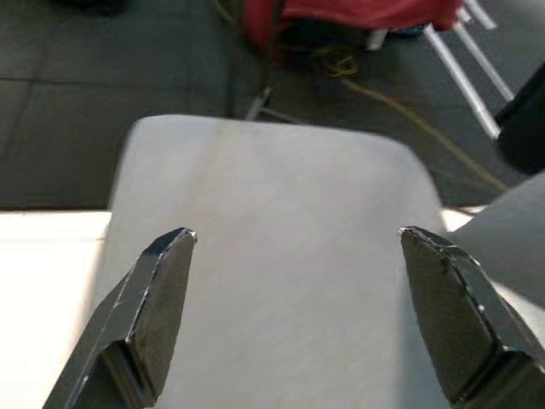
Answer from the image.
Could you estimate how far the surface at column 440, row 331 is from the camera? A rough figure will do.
83 millimetres
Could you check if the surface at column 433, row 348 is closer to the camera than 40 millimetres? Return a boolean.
false
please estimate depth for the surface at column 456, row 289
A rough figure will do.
80 millimetres
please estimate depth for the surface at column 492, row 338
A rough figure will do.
67 millimetres
